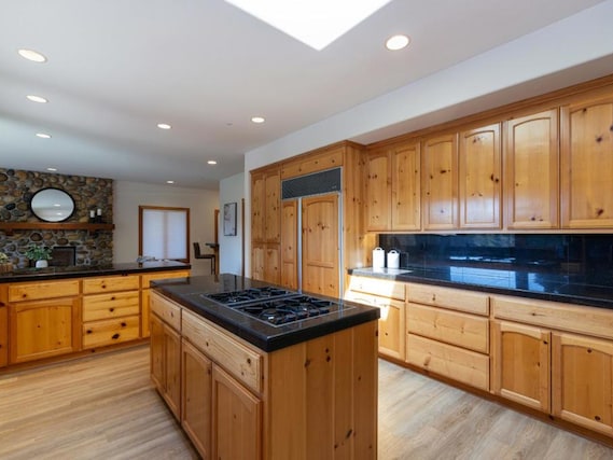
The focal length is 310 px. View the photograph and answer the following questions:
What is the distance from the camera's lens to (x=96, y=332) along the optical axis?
3201 mm

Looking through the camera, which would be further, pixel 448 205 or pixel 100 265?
pixel 100 265

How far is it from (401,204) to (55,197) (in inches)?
284

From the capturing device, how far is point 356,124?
10.2 ft

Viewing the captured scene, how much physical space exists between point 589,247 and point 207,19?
3061 millimetres

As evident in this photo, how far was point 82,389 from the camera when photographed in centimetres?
254

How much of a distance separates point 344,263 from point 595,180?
80.2 inches

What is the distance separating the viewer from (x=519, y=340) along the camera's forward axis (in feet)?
7.11

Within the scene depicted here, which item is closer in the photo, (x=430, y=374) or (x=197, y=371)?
(x=197, y=371)

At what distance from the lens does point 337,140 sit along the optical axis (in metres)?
3.31

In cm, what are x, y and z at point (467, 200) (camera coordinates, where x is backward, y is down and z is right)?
(-266, -25, 137)

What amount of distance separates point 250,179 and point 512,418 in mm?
4043

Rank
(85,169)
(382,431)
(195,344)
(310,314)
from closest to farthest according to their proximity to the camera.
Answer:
(310,314)
(195,344)
(382,431)
(85,169)

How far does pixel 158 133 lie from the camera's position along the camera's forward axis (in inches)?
151

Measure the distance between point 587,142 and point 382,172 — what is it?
1614 mm

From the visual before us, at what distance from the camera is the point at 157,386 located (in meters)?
2.37

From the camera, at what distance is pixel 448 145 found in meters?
2.78

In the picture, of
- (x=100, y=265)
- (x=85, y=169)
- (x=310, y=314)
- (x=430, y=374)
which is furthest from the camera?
(x=85, y=169)

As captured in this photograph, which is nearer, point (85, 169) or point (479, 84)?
point (479, 84)

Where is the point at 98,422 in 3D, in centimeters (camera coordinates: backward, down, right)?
(-209, 132, -142)

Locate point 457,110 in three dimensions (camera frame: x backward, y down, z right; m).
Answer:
(-2.47, -0.95, 1.20)

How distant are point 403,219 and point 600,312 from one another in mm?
1588

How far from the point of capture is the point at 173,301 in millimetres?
1994
